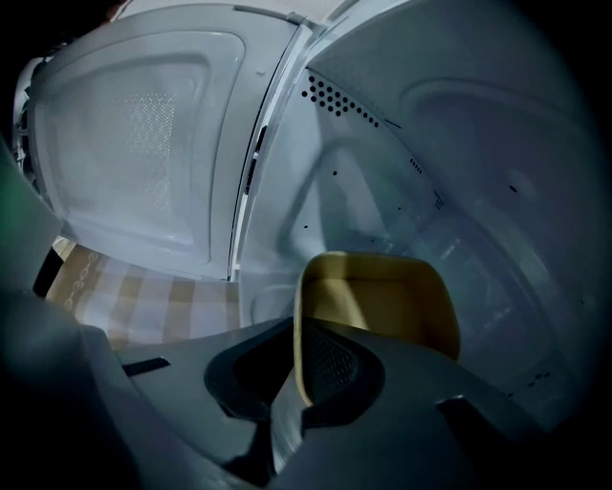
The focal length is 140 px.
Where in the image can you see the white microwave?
(458, 144)

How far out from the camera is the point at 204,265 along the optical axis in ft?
0.489

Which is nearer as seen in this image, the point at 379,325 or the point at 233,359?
the point at 233,359

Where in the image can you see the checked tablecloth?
(143, 297)

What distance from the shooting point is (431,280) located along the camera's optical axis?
13.2cm

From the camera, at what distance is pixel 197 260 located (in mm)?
142

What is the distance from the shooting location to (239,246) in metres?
0.142

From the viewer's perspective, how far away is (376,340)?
0.238 ft

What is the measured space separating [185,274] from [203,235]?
0.243ft

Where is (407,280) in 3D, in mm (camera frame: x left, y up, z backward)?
(-123, -42, -147)

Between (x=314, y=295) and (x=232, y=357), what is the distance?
0.297ft

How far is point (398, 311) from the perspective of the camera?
0.136 m

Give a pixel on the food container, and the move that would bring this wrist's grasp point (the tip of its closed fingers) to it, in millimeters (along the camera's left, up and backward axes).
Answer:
[382, 307], offset (-90, -14, -30)

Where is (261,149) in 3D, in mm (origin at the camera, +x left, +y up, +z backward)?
(30, 68, -90)

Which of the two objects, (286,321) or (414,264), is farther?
(414,264)

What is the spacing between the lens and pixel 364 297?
0.139 m

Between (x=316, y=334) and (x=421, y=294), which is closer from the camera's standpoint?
(x=316, y=334)

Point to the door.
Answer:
(143, 135)

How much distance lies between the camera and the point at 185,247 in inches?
5.01

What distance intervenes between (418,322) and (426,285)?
0.044 meters
